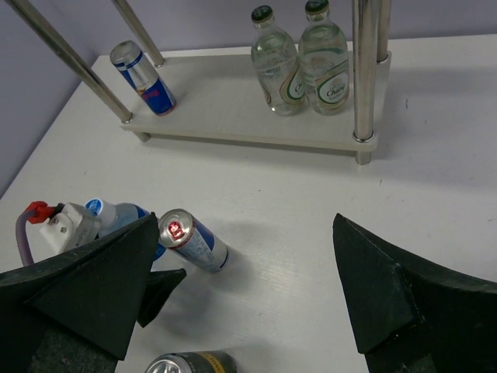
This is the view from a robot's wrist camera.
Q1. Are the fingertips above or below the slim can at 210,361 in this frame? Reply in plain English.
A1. The fingertips appear above the slim can at 210,361 in the frame.

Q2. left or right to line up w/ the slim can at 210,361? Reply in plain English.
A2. In the photo, the slim can at 210,361 is found to the left of the gripper.

